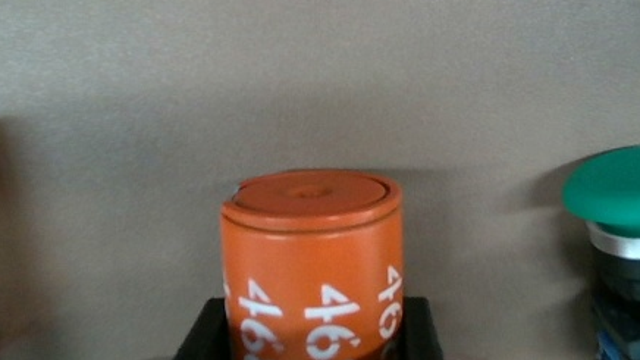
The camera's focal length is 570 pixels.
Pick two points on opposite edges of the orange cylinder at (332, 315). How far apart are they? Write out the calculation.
True size ≈ 4.3 cm
Opposite edges: (226, 317), (402, 314)
Size in pixels = sqrt((402 - 226)^2 + (317 - 314)^2) = 176 px
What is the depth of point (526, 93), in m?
0.157
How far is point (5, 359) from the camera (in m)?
0.178
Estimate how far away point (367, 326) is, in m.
0.130
